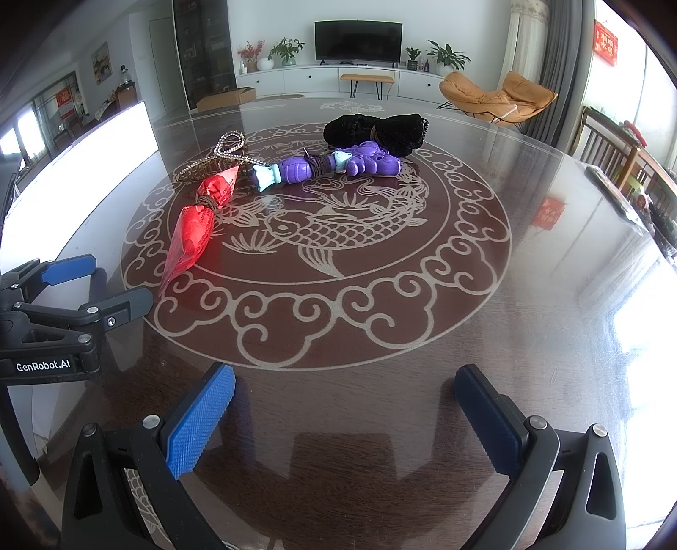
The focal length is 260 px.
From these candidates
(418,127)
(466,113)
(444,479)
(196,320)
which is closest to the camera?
(444,479)

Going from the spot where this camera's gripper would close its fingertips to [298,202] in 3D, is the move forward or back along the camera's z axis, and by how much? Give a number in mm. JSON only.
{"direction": "forward", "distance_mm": 49}

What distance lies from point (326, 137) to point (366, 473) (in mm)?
268

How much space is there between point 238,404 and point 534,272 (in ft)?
0.627

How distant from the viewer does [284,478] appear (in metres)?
0.080

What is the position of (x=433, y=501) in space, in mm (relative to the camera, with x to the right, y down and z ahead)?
(36, 85, 73)

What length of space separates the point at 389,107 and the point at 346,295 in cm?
39.0

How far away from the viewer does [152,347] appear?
0.111m

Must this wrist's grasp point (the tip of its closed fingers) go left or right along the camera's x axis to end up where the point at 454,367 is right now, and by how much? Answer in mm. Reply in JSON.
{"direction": "right", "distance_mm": 50}

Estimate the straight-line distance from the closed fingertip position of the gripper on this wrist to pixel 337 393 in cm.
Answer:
2.8

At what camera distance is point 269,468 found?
0.082m

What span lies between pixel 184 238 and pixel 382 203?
0.134 m

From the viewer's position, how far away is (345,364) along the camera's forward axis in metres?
0.110

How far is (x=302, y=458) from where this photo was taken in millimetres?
86

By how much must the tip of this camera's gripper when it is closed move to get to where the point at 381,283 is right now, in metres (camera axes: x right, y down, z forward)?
(0.019, -0.039, 0.007)

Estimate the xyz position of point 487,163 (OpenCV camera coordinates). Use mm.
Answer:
(164, -142, 237)

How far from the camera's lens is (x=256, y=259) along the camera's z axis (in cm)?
14.6

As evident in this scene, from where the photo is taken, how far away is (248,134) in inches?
10.99

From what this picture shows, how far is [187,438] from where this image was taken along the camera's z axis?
0.199ft

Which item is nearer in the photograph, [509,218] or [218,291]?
[218,291]

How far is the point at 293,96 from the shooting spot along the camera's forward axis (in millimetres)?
2068

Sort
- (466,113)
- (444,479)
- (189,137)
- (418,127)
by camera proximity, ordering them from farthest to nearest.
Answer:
(466,113) → (189,137) → (418,127) → (444,479)

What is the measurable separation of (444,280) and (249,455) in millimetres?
130

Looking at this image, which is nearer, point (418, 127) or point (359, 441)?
point (359, 441)

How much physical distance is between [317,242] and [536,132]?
8.525 ft

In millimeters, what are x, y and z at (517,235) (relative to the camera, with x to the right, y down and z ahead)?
(134, -41, 164)

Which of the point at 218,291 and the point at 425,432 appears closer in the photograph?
the point at 425,432
